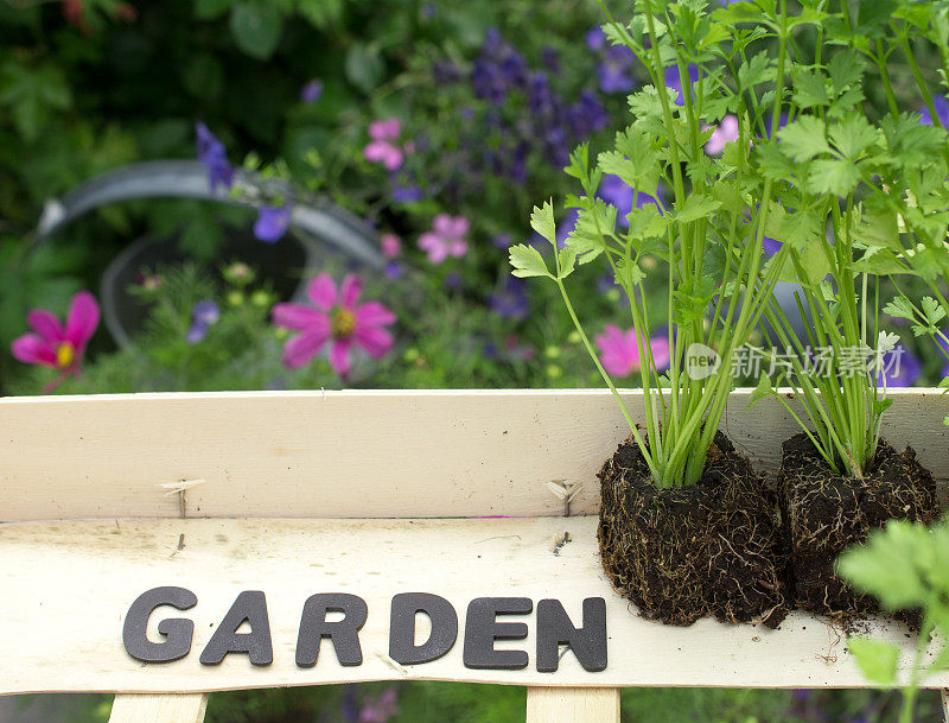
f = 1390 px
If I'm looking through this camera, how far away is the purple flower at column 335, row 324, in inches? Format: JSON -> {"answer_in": 25.7}
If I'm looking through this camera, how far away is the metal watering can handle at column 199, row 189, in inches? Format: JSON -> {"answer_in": 29.1}
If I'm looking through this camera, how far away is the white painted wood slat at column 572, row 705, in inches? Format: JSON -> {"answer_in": 18.5}
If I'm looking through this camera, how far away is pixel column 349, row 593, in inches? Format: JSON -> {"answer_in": 19.9}
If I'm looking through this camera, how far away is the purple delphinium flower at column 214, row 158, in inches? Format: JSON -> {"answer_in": 26.3}
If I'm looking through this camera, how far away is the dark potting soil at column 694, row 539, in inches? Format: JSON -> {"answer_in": 18.9}
